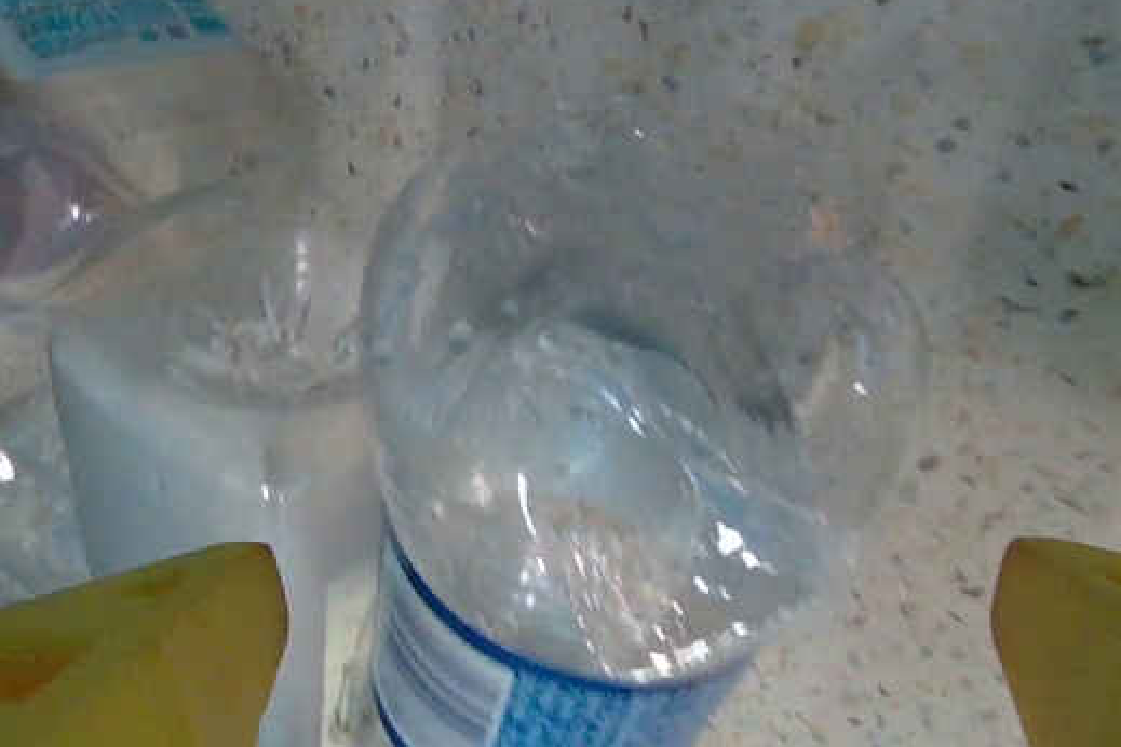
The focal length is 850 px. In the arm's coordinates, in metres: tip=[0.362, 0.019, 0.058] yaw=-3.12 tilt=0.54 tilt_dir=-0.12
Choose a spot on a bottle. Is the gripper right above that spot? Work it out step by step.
Bottle: at (106, 91)
Going straight down, the gripper lands at: (637, 588)
Offset right in the image ≈ -0.096 m
Offset up in the image ≈ 0.046 m
Image right, in the arm's axes = (cos(yaw), sin(yaw)) = (cos(-3.12), sin(-3.12)) = (-1.000, -0.022)
Image up, in the arm's axes = (-sin(yaw), cos(yaw)) = (0.022, -1.000)
Move = offset right × image right + offset up × image up = -0.096 × (-1.000, -0.022) + 0.046 × (0.022, -1.000) = (0.097, -0.044) m
Goal = tip + move = (0.362, 0.019) + (0.097, -0.044) = (0.459, -0.025) m
Length of the move = √(0.097² + (-0.044)²) = 0.107 m
Lined up (within 0.02 m)? 0.107 ≥ 0.02, so no
